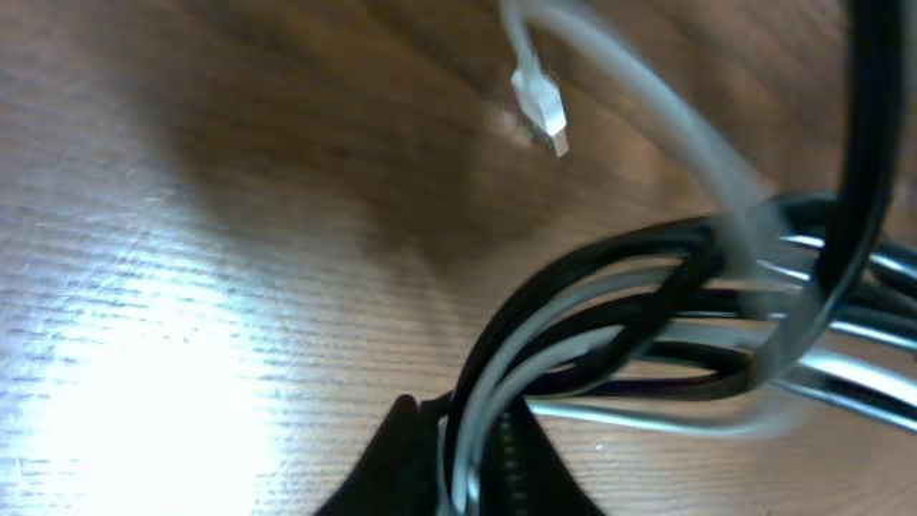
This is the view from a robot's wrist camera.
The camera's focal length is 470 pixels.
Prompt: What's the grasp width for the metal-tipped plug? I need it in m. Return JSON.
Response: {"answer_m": 0.011}

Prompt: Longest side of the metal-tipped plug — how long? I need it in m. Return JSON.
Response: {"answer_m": 0.026}

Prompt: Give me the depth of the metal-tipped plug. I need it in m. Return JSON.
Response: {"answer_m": 0.134}

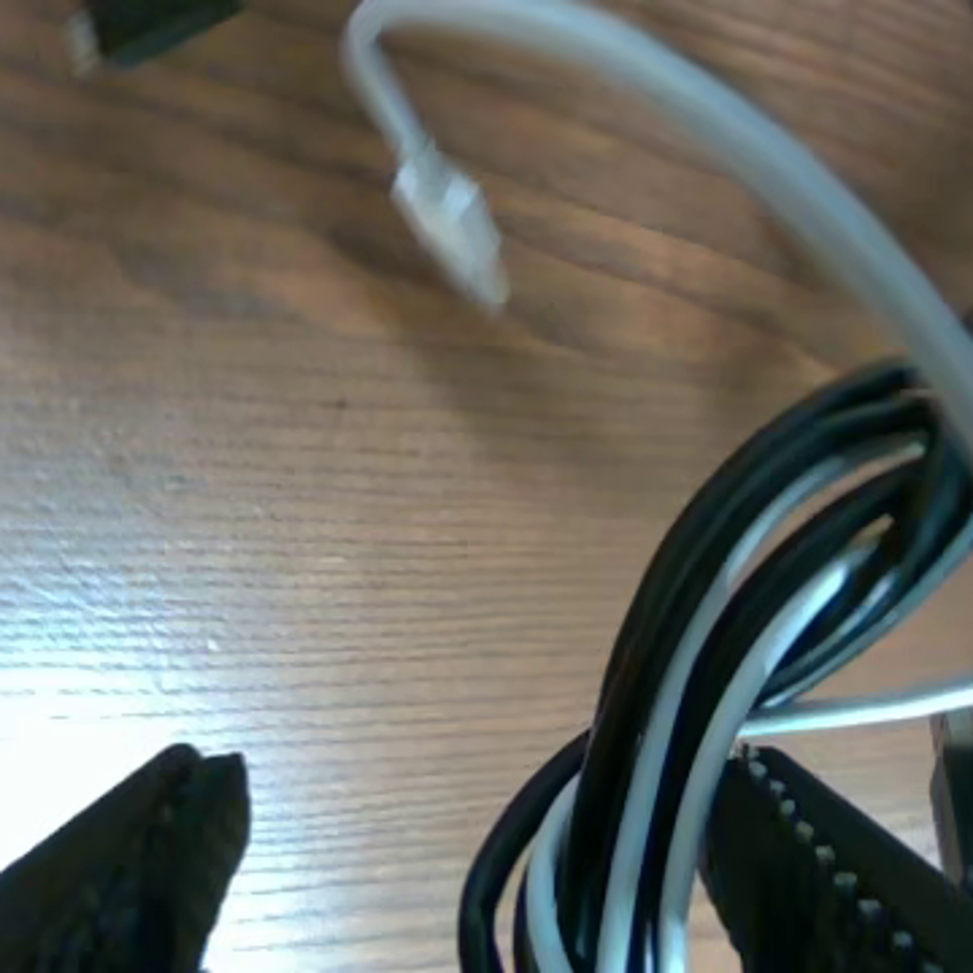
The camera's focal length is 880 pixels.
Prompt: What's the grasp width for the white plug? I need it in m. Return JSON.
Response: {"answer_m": 0.017}

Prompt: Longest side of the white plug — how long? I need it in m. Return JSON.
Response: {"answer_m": 0.038}

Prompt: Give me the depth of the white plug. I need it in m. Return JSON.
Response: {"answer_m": 0.201}

